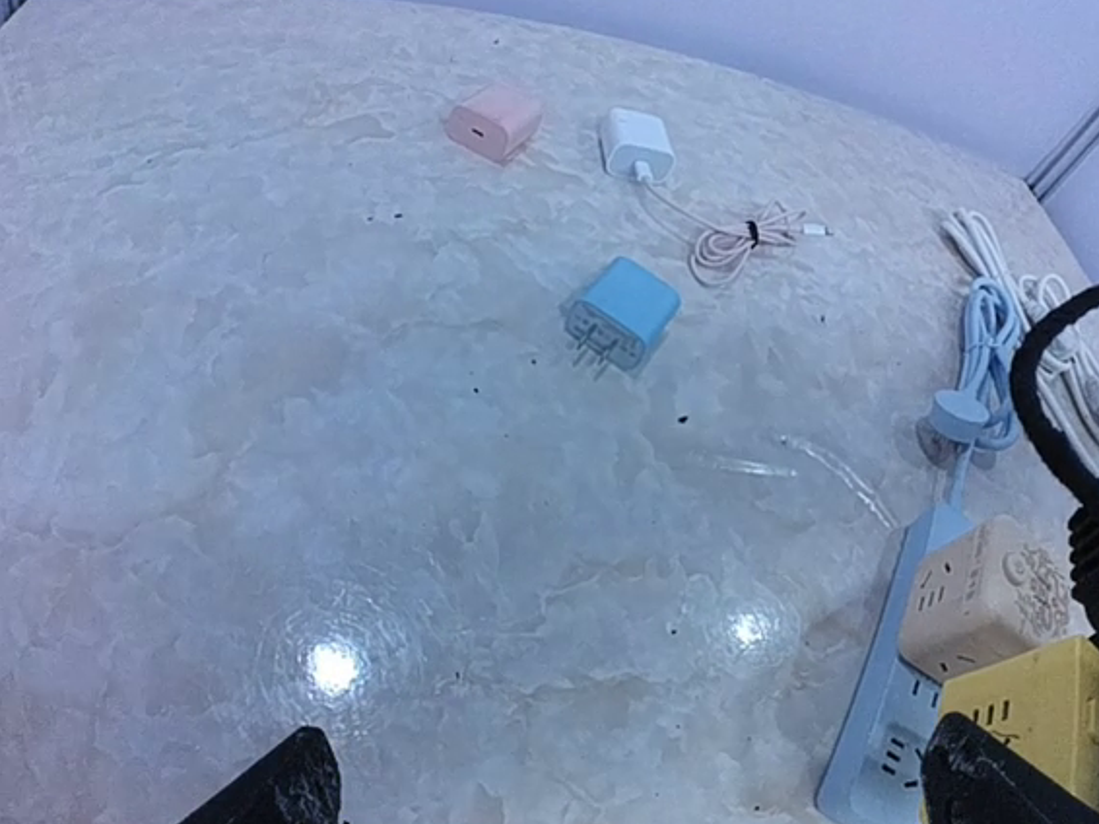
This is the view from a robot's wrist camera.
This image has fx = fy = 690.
> Does the yellow socket block seen at (1057, 702) fall short of being as close to the camera as the blue plug?
no
> Would a block dropped immediately to the image-left of the yellow socket block seen at (1057, 702) crowd the space between the yellow socket block seen at (1057, 702) and the blue plug?
yes
> Which image direction, right or left, takes a centred tool toward the yellow socket block seen at (1057, 702)?
right
> If the photo is trimmed a little at a time from the bottom, which of the blue plug or the yellow socket block seen at (1057, 702) gets cut off first?
the yellow socket block
